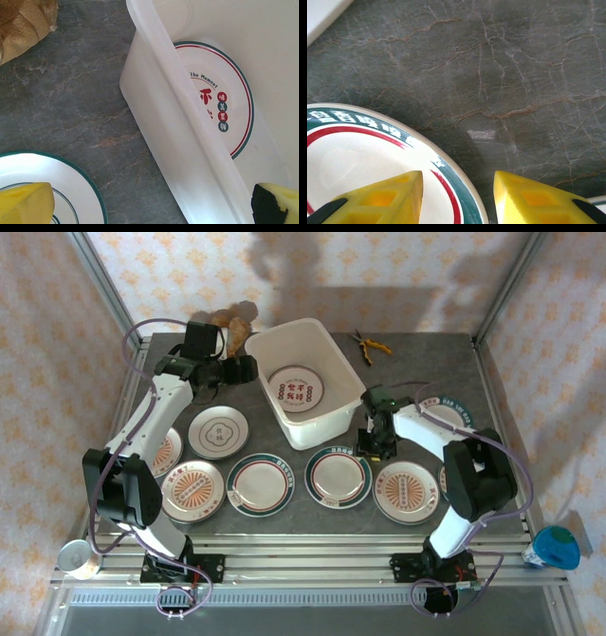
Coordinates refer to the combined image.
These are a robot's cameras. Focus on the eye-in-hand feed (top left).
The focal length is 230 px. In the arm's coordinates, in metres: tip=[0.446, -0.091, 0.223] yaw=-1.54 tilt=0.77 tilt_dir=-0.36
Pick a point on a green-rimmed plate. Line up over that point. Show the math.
Green-rimmed plate: pixel (79, 204)
Where the gripper would land: (93, 178)
Gap right in the picture ≈ -0.016 m
Gap up in the picture ≈ -0.029 m
Picture right, in the arm's axes = (cos(yaw), sin(yaw)) = (cos(-1.54), sin(-1.54)) = (0.031, -1.000)
Picture up, in the arm's axes = (-sin(yaw), cos(yaw)) = (1.000, 0.031)
Move = gap right × picture right + gap up × picture up = -0.016 × (0.031, -1.000) + (-0.029) × (1.000, 0.031) = (-0.029, 0.015) m
New position = tip + move = (0.446, -0.091) + (-0.029, 0.015) = (0.417, -0.076) m
Distance to move = √((-0.029)² + 0.015²) = 0.033 m
Lined up before moving (within 0.02 m)? 0.033 ≥ 0.02, so no
